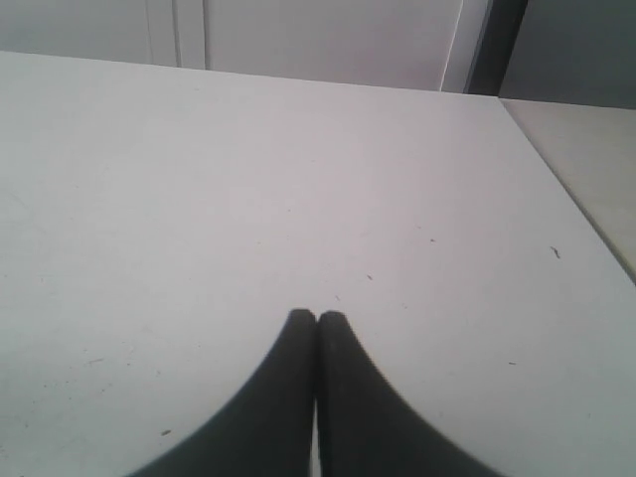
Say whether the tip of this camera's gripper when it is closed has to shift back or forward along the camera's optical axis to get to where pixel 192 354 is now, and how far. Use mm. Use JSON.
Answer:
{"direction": "forward", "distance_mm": 186}

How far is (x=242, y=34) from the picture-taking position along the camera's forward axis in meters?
0.958

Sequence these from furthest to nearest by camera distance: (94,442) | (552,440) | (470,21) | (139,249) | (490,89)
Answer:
(490,89) → (470,21) → (139,249) → (552,440) → (94,442)

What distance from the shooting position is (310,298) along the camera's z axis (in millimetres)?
354

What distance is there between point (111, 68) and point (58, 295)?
1.433 feet

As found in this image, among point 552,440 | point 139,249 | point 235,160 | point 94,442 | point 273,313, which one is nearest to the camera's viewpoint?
point 94,442

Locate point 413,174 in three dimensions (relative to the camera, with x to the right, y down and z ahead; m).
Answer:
(0.102, -0.045, 0.511)

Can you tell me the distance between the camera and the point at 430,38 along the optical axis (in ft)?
3.136

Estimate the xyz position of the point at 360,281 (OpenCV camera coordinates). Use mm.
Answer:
(33, 49, 373)

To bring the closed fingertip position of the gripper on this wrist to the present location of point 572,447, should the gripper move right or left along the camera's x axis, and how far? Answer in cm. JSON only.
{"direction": "right", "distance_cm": 14.5}

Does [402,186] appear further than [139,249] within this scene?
Yes

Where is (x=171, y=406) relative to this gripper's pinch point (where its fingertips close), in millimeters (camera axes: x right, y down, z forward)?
(-81, 74, 157)

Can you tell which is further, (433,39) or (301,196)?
(433,39)

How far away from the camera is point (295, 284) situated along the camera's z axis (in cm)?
36.3

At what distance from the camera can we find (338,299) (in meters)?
0.355

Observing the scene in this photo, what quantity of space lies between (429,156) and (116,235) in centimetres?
33.5

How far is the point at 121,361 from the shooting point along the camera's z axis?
0.977ft

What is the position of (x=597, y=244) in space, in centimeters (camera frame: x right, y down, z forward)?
(24.9, 2.4, 43.8)

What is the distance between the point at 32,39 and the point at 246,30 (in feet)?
1.414

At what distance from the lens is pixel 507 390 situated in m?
0.306

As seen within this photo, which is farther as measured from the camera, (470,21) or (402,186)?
(470,21)

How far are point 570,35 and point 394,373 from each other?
876 millimetres

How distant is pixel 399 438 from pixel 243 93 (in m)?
0.615

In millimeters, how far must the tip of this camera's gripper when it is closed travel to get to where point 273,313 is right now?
223

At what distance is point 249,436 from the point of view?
2.63 inches

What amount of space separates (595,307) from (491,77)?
0.734 metres

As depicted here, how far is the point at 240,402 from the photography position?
77 mm
